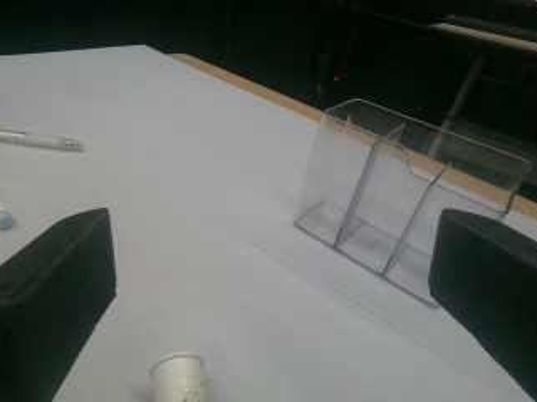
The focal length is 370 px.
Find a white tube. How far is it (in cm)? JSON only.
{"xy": [177, 371], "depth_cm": 16.7}
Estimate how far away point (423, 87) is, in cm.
172.8
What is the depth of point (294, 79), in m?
1.898
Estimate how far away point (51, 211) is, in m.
0.280
